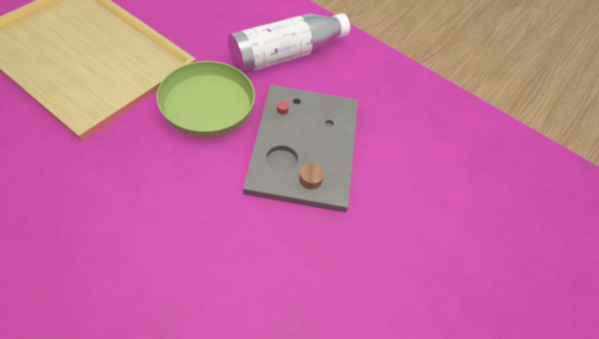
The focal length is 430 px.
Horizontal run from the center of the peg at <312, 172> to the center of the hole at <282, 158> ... 4 centimeters
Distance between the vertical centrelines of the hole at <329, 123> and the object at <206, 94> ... 15 centimeters
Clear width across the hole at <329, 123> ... 1 centimeter
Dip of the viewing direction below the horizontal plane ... 55°
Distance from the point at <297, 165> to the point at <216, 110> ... 13 centimeters
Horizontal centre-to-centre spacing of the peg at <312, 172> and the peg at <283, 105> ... 10 centimeters
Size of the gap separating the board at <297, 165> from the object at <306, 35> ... 3 centimeters
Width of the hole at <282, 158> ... 4 centimeters
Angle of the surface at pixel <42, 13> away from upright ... 90°
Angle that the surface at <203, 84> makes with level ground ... 0°
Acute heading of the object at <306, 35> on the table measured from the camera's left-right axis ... 29°
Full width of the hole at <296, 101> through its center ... 1 centimeter
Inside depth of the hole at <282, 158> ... 1 centimeter
